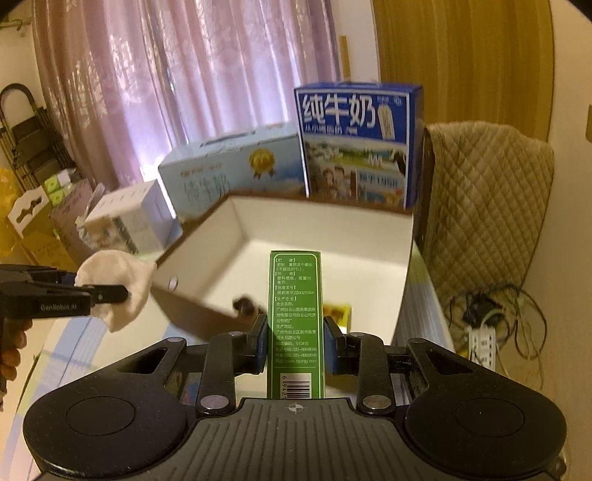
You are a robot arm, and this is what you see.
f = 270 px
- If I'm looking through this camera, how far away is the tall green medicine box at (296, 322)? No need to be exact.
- Approx. 13 cm
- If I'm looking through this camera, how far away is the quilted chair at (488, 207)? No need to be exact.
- Approx. 55 cm
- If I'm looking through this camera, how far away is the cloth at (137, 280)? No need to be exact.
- Approx. 26 cm
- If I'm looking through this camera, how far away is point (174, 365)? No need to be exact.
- Approx. 7 cm
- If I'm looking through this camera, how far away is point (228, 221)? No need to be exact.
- Approx. 53 cm
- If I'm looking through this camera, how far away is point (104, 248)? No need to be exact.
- Approx. 57 cm
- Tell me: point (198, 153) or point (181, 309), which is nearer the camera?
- Point (181, 309)
